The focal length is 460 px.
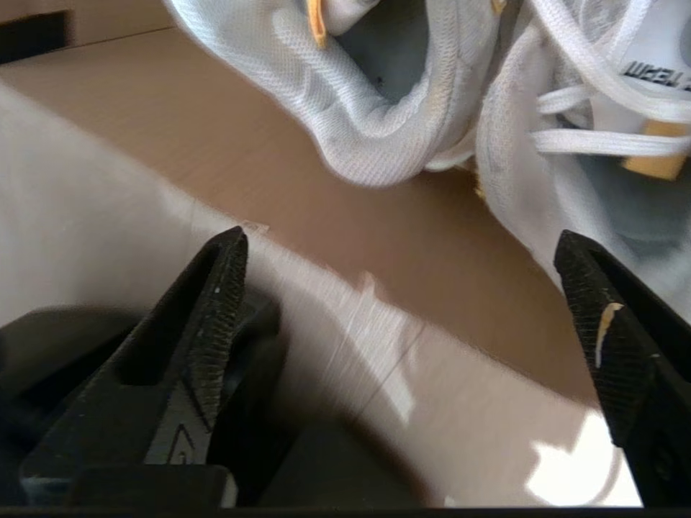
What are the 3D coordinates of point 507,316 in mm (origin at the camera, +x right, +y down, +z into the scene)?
(66, 24, 185)

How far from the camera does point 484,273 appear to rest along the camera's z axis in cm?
20.0

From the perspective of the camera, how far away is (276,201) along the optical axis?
184mm

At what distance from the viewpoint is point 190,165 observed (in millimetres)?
182

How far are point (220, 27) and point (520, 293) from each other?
153mm

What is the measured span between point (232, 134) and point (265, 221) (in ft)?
0.172

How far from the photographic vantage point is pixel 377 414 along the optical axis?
0.426 metres

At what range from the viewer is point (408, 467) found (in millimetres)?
445

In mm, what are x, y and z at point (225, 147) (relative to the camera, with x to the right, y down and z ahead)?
(-50, -46, 195)

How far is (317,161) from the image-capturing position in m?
0.210

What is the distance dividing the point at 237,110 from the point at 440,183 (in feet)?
0.342

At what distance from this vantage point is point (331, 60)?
16.4cm

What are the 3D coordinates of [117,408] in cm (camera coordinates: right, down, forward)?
(-3.4, 2.2, 7.0)

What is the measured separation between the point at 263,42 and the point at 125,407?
125mm

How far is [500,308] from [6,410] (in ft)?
0.808

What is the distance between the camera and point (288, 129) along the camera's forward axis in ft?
0.713

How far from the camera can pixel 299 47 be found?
15.8cm
